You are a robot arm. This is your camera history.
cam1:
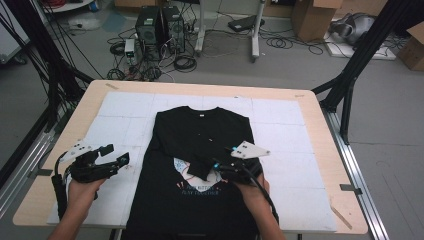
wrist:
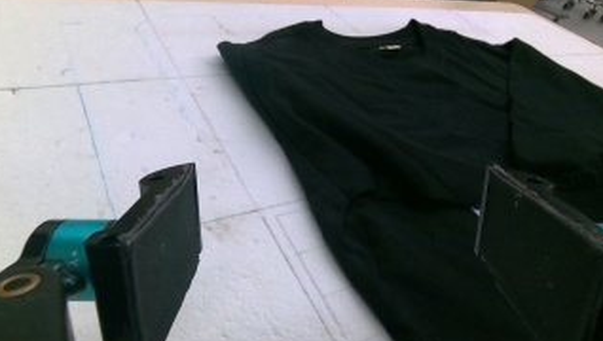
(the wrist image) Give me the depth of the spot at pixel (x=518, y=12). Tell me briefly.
It's 638 millimetres away.
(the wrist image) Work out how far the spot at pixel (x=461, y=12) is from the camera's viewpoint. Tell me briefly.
That's 561 millimetres.
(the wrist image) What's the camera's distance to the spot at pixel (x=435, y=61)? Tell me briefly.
Roughly 391 millimetres.
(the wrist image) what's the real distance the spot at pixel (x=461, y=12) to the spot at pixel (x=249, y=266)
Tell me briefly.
About 519 millimetres.
